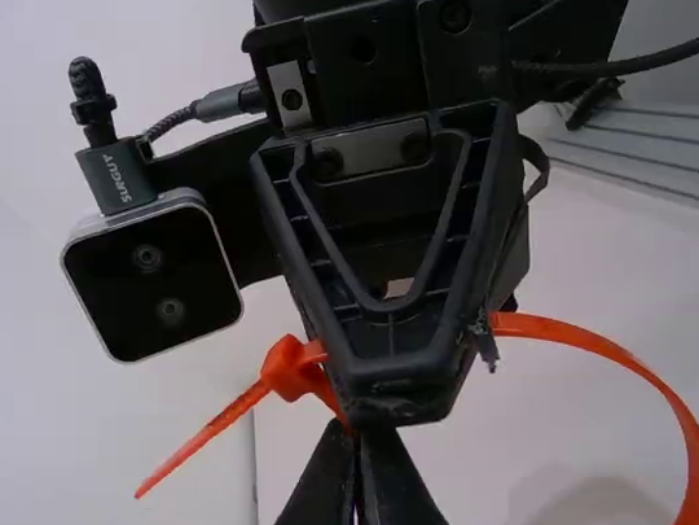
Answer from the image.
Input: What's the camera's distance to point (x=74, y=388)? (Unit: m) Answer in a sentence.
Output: The z-distance from the camera to point (x=74, y=388) is 0.636 meters.
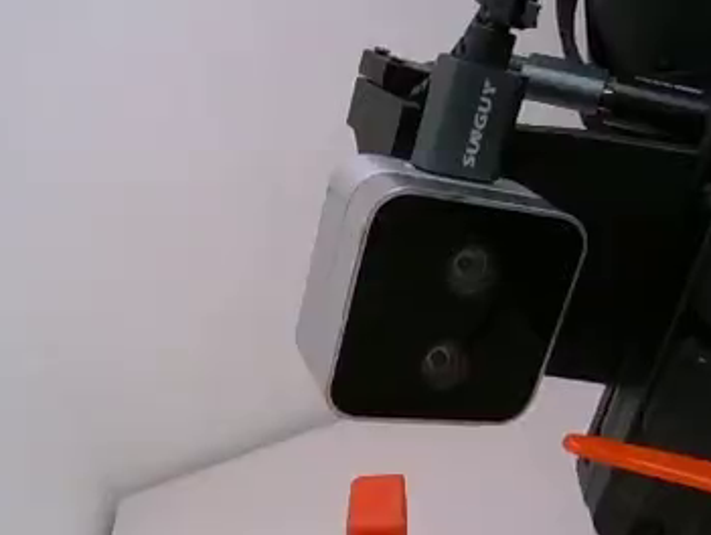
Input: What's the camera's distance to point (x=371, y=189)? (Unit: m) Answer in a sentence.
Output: The z-distance from the camera to point (x=371, y=189) is 0.128 meters.
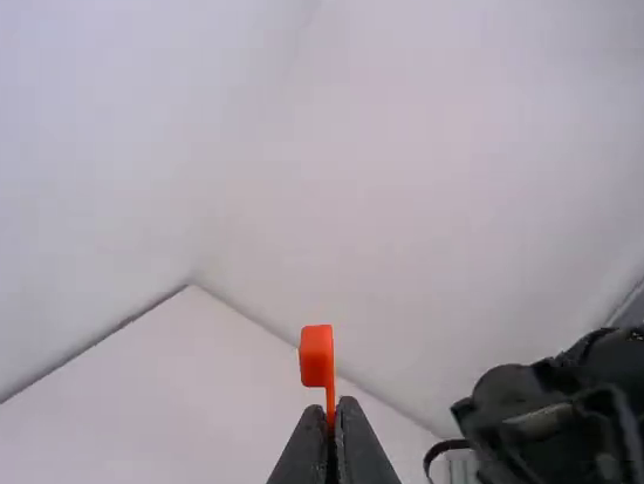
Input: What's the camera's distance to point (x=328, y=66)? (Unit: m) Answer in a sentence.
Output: The z-distance from the camera to point (x=328, y=66) is 0.876 meters.
